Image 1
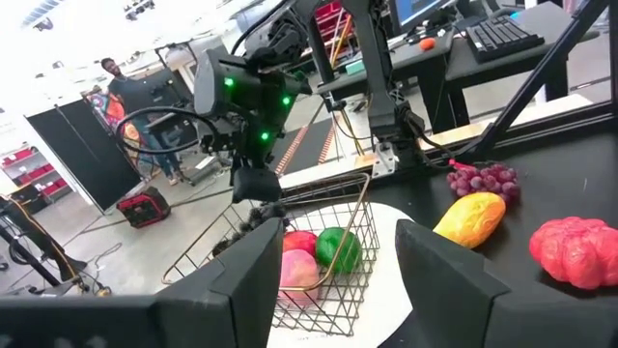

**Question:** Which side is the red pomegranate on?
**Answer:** right

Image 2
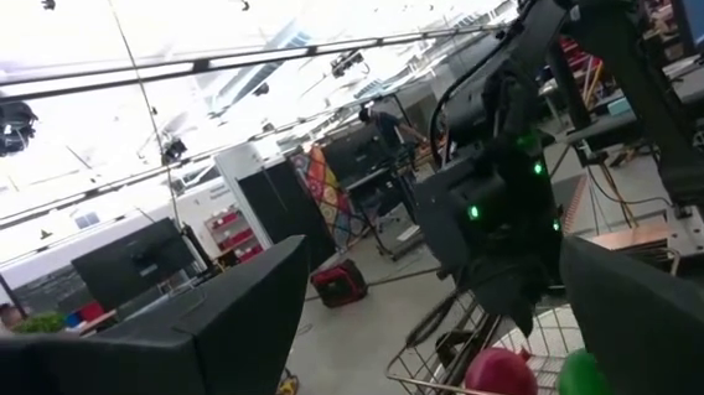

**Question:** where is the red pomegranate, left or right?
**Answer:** right

